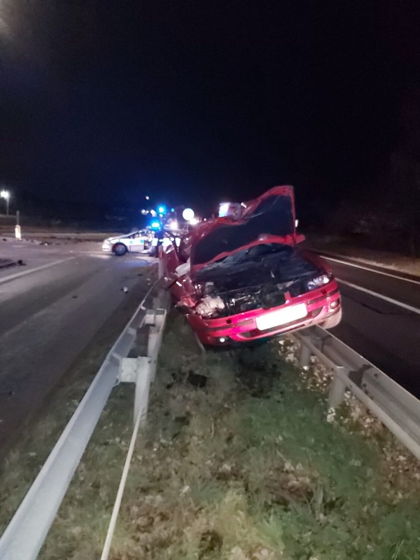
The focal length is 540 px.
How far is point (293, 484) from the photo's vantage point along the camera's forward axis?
12.9ft

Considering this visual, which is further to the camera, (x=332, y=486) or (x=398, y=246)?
(x=398, y=246)

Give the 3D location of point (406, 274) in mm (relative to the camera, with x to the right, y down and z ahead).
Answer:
(6837, -197, 18844)

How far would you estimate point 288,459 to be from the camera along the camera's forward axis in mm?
4262

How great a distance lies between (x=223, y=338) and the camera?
6285 millimetres

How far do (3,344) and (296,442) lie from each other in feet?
17.8

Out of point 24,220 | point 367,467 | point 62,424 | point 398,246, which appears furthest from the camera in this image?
point 24,220

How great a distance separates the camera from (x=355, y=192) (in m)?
42.8

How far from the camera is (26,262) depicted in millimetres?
21797

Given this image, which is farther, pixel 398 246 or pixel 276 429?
pixel 398 246

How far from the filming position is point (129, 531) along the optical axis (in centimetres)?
345

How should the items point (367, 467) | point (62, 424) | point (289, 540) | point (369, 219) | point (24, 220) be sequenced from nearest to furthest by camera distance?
1. point (289, 540)
2. point (367, 467)
3. point (62, 424)
4. point (369, 219)
5. point (24, 220)

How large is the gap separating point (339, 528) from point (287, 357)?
3.83 meters

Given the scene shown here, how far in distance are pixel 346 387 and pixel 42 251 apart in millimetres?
25372

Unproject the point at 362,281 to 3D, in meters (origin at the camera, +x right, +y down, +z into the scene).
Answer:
(4.69, 0.04, 16.69)

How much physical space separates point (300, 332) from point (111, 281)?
10.6 m

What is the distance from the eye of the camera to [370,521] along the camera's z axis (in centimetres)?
349

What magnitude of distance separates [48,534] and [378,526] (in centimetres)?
210

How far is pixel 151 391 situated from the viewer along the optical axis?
5.87 metres

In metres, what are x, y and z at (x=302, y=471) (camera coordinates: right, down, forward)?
(0.70, 1.45, 4.10)

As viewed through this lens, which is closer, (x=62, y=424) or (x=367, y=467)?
(x=367, y=467)

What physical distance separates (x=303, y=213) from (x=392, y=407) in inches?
2008

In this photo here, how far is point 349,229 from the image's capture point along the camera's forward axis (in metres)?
41.5
